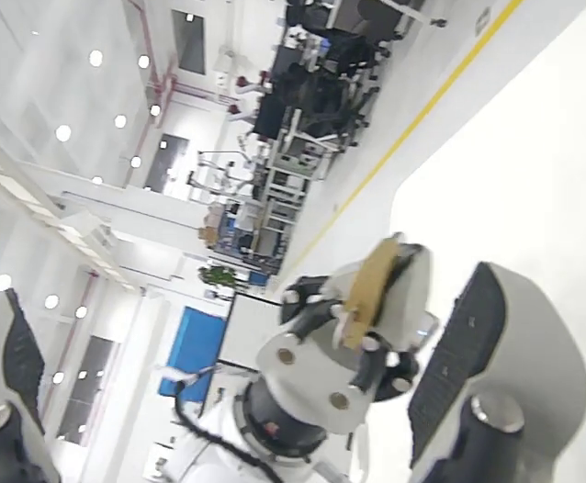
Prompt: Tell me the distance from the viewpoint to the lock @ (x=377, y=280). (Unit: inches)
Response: Roughly 9.6 in

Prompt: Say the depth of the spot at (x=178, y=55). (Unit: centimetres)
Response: Roughly 774.0 cm

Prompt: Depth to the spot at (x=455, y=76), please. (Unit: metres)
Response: Roughly 2.964 m

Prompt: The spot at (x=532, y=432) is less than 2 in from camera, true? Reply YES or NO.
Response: NO

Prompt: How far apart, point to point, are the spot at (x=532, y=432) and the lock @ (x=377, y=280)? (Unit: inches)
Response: Roughly 6.0 in

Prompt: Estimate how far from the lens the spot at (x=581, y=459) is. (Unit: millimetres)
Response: Roughly 321 mm

